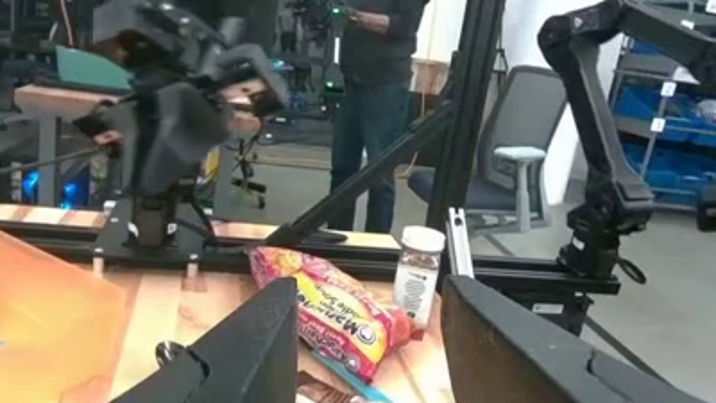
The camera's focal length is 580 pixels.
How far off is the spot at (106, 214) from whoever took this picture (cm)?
79.4 cm
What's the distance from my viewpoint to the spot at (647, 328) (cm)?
290.5 cm
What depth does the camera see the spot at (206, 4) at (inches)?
17.9 in
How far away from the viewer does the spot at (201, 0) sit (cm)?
45.4 cm
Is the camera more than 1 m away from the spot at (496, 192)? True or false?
True
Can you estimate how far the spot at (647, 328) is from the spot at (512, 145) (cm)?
117.6 cm
